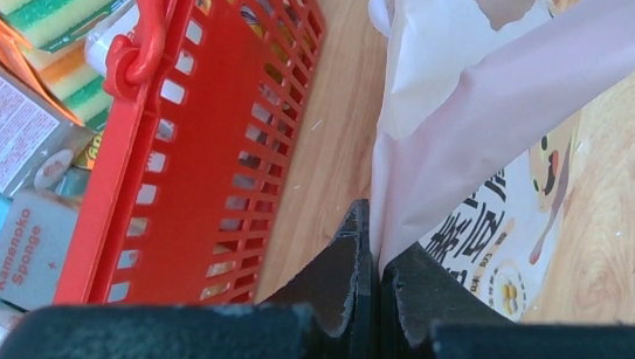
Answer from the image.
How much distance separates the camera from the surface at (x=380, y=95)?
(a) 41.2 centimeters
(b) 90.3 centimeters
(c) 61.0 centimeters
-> a
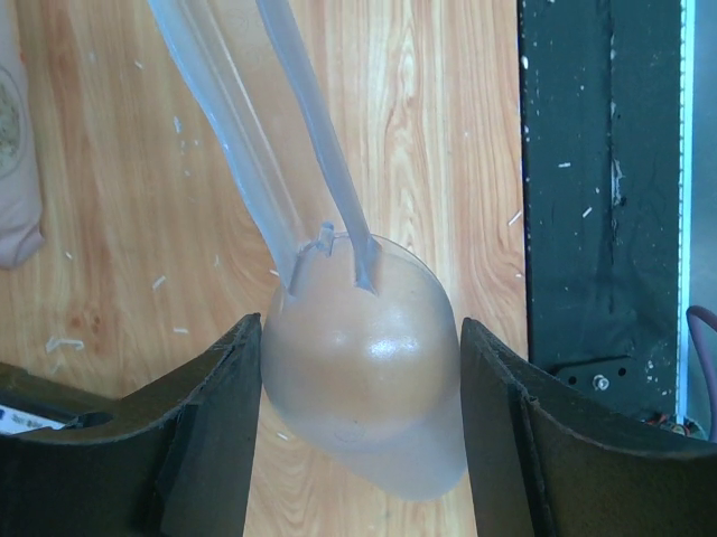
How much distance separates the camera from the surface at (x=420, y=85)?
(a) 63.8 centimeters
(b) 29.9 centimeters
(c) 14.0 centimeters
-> b
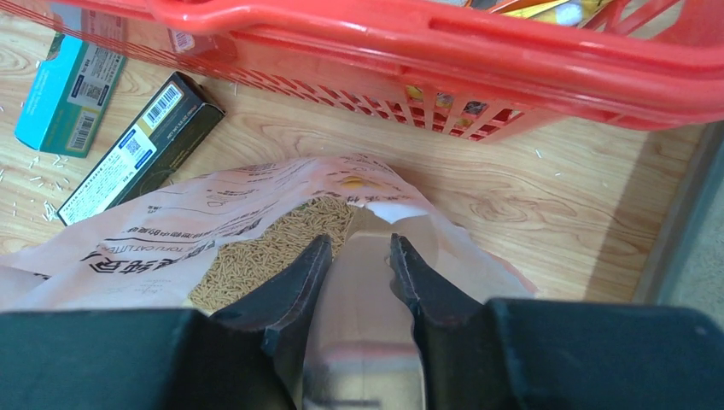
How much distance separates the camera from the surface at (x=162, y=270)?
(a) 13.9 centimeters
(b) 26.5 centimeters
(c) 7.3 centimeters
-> a
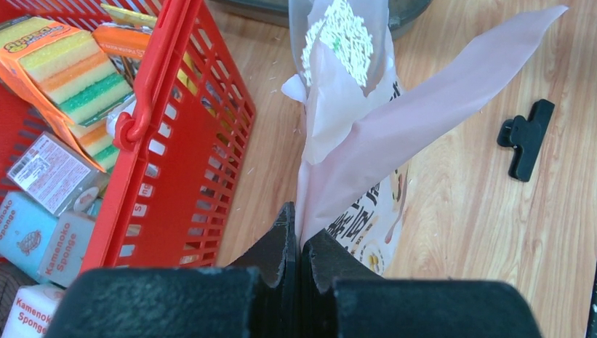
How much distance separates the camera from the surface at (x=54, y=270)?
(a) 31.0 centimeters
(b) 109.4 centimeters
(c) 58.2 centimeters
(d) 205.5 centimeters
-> a
